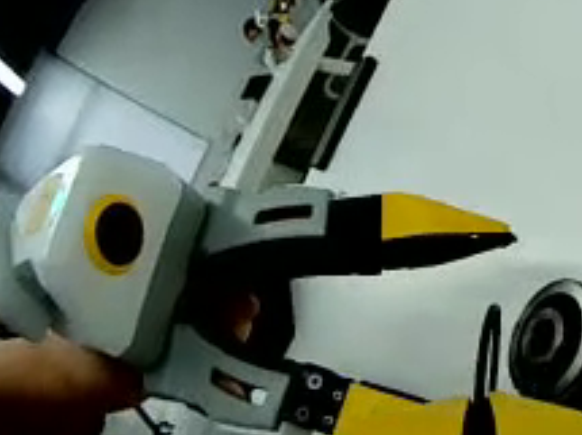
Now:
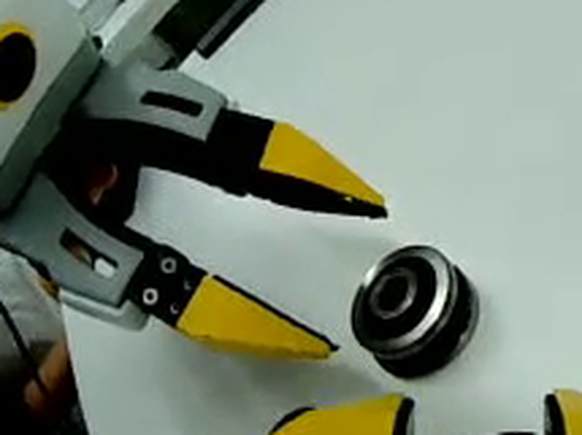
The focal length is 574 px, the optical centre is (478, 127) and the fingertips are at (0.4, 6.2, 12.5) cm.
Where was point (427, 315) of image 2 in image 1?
[580, 347]
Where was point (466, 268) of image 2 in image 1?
out of view
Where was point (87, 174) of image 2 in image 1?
[228, 312]
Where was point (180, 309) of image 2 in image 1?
[333, 419]
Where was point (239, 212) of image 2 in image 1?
[384, 294]
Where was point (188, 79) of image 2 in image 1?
[297, 184]
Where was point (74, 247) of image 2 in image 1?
[225, 383]
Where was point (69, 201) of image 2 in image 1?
[211, 343]
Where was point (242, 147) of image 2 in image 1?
[361, 229]
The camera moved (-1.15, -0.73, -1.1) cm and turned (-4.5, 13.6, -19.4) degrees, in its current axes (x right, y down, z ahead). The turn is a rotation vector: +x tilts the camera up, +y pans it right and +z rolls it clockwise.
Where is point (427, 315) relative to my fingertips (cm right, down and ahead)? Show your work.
Same point in image 1: (580, 347)
Lens distortion: too large to triangulate
Depth ≈ 17.2 cm
Right of the camera ≈ -1.6 cm
Down from the camera ≈ 5.9 cm
From the fingertips = (right, down, depth) - fingertips = (-1.6, 5.9, 17.2) - (0.4, 6.2, 12.5) = (-2.0, -0.3, 4.7) cm
Between the fingers? no
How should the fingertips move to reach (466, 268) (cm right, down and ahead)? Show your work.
Same point in image 1: out of view, so can't triangulate
Depth ≈ 20.0 cm
Right of the camera ≈ -0.4 cm
Down from the camera ≈ 5.1 cm
From the fingertips = (right, down, depth) - fingertips = (-0.4, 5.1, 20.0) - (0.4, 6.2, 12.5) = (-0.8, -1.1, 7.5) cm
Between the fingers? no
